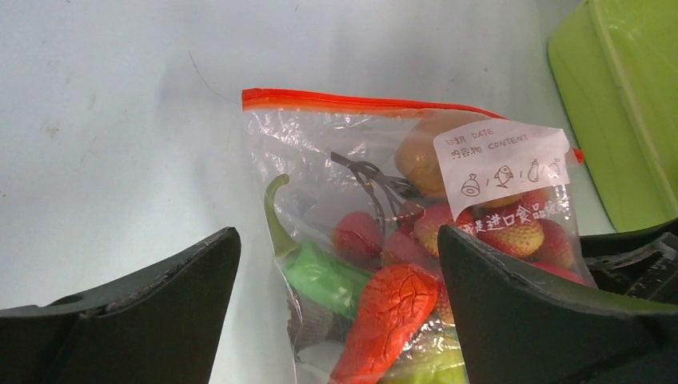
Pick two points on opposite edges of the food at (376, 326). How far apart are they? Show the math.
Actual size: about 3.1 cm
Endpoints: (357, 312), (403, 346)
Size in pixels = sqrt((403 - 357)^2 + (346 - 312)^2) = 57 px
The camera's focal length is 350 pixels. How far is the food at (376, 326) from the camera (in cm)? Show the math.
Depth = focal length * actual size / size in pixels = 350 * 3.1 / 57 = 19.0 cm
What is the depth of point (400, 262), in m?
0.20
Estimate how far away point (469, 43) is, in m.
0.40
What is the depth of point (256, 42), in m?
0.29
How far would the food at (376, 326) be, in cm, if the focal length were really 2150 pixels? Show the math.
Depth = focal length * actual size / size in pixels = 2150 * 3.1 / 57 = 116.9 cm
